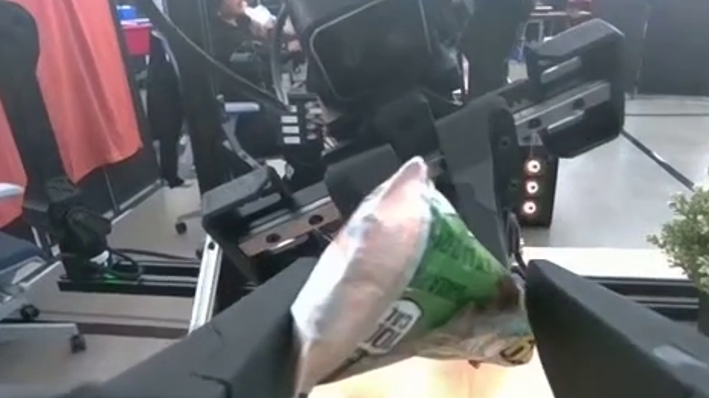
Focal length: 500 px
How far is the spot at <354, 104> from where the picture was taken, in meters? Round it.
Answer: 0.20 m
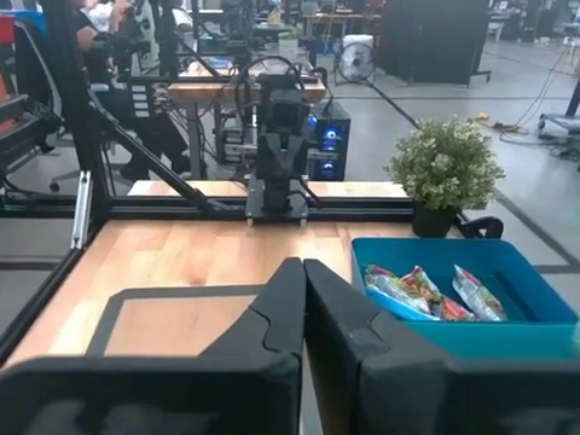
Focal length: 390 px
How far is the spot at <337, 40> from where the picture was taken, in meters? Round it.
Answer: 5.55 m
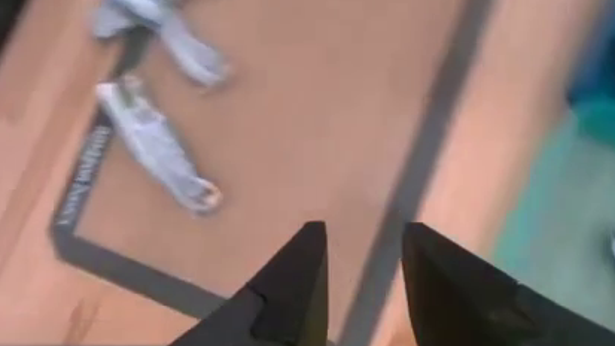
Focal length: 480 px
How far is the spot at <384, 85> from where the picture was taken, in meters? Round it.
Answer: 0.41 m
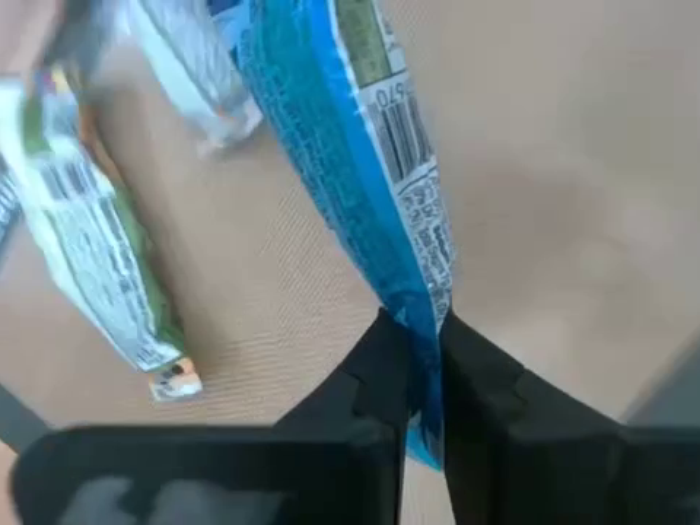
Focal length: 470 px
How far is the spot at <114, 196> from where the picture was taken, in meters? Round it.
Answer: 0.18 m
